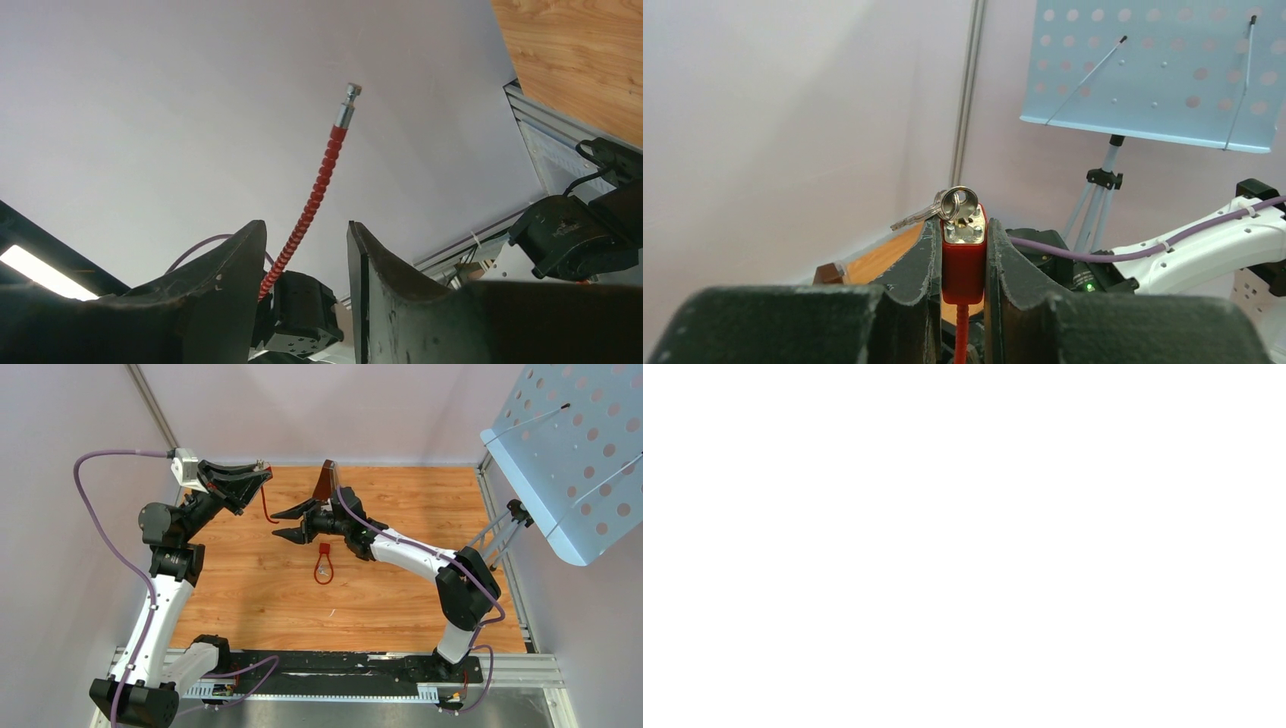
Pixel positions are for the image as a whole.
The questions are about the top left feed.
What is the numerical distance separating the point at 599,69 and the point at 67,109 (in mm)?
777

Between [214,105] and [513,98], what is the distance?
53.7 centimetres

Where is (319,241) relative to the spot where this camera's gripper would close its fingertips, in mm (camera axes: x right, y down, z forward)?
(9, 123, 597)

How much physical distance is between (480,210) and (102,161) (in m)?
0.793

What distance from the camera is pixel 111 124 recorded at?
59.0 centimetres

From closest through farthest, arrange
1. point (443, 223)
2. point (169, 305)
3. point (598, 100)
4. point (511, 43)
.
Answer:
point (169, 305), point (598, 100), point (511, 43), point (443, 223)

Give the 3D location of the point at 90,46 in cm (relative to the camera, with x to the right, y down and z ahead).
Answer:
(-37.2, -21.7, 52.4)

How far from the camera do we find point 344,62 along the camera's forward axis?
55.3cm

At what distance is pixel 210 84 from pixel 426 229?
54.6 centimetres

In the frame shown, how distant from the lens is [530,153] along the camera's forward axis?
0.646 metres

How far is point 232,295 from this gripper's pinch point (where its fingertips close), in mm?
68

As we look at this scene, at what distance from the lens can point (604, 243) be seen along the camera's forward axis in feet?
1.036

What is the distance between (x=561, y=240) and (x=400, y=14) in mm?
395

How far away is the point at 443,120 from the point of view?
61.5cm

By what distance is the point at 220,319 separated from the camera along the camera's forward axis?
75 millimetres

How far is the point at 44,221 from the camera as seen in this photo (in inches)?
27.14

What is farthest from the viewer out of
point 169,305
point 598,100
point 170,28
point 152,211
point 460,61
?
point 152,211

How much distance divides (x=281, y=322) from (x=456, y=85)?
49.3 centimetres

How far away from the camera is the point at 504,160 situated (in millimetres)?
663

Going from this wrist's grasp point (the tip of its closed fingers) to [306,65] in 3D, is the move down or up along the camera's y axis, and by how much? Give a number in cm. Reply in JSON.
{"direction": "up", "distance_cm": 21.3}

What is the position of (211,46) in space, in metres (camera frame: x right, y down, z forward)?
(-0.176, -0.220, 0.533)

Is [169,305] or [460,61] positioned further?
[460,61]

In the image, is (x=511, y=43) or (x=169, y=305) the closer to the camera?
(x=169, y=305)

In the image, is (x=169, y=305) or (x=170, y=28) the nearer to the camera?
(x=169, y=305)

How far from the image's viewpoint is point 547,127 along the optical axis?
0.522 m

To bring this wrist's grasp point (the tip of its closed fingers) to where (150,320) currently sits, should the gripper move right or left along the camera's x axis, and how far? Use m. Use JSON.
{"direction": "left", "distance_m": 0.020}

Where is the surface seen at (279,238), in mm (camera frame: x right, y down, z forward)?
(-88, 132, 739)
